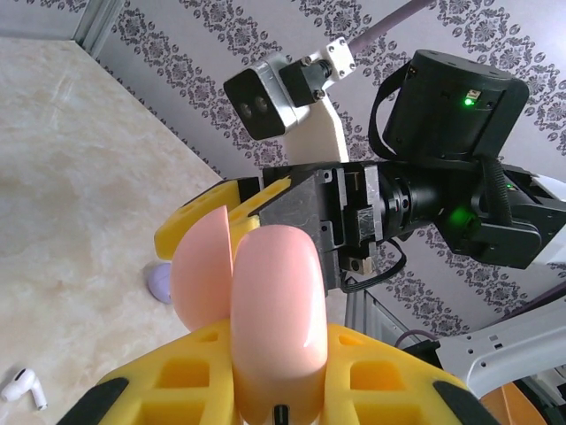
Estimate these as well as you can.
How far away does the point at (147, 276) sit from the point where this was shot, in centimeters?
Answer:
About 40.2 centimeters
